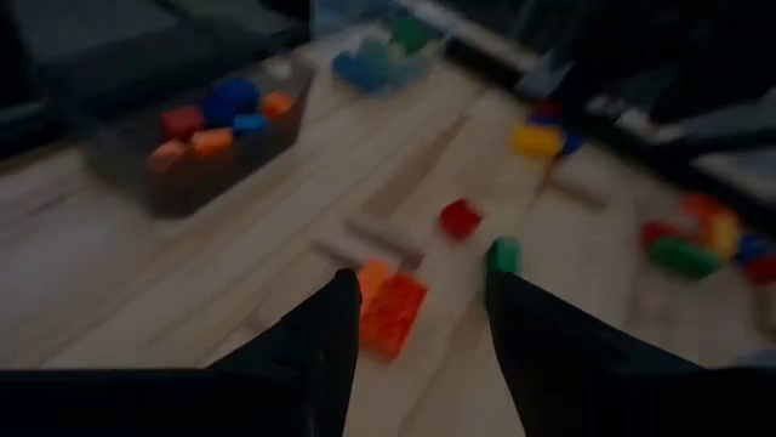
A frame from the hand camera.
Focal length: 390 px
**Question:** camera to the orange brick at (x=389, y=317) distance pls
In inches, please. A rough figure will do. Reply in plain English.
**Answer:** From the lens, the orange brick at (x=389, y=317) is about 12 inches away.

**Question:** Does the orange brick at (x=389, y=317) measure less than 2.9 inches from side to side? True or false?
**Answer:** True

